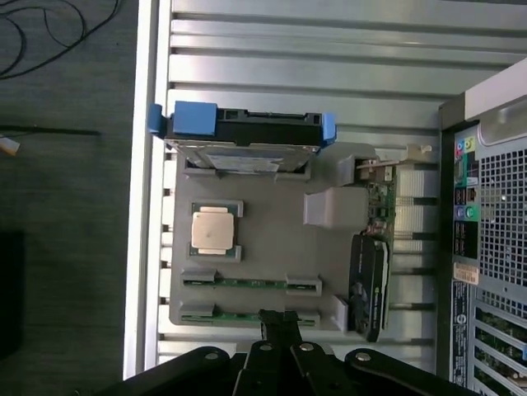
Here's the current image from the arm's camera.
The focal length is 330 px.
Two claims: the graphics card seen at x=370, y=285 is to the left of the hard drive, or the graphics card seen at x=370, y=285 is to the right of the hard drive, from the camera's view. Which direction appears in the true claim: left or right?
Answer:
right
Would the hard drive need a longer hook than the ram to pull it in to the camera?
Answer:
no
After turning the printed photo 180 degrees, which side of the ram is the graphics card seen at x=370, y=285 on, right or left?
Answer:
left
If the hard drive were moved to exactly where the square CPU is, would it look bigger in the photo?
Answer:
no
